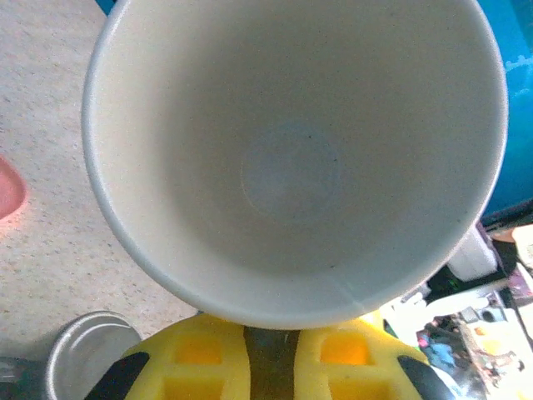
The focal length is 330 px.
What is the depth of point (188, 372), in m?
0.057
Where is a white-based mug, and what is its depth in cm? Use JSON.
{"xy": [358, 104], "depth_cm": 9.7}
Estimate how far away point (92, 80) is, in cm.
6.4
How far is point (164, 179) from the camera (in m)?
0.083
